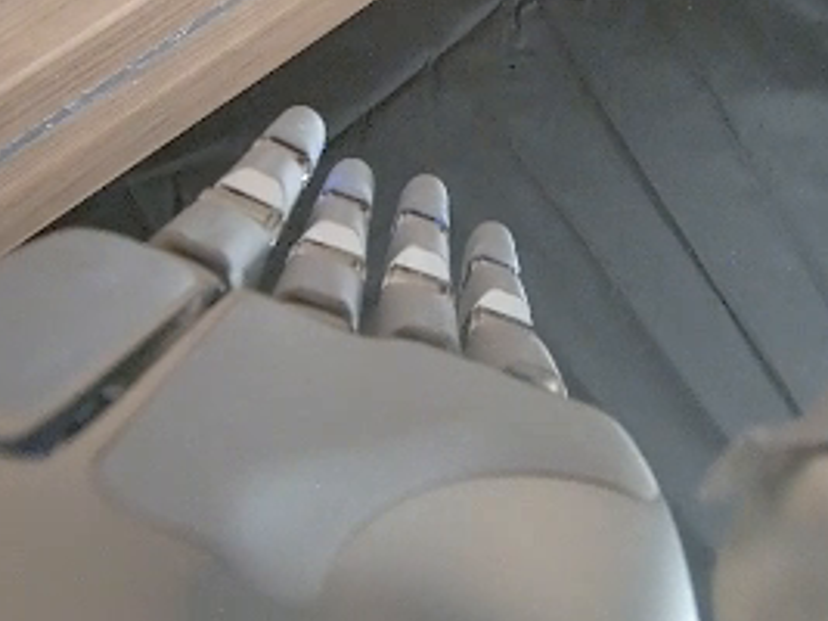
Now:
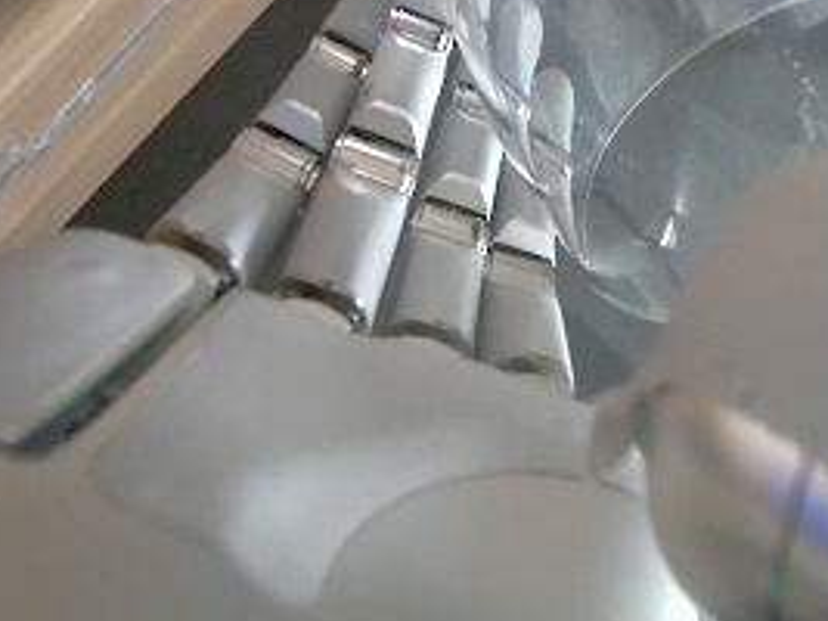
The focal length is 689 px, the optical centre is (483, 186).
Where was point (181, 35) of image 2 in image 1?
out of view
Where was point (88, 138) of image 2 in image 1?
out of view
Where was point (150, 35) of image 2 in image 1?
out of view
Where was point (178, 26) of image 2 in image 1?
out of view
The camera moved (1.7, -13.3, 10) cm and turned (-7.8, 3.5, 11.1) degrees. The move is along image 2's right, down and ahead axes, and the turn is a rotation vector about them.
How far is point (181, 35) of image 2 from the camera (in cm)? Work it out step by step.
Same point in image 1: out of view, so can't triangulate
Depth by eye ≈ 34.4 cm
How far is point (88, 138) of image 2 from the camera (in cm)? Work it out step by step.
Same point in image 1: out of view, so can't triangulate
Depth by eye ≈ 33.8 cm
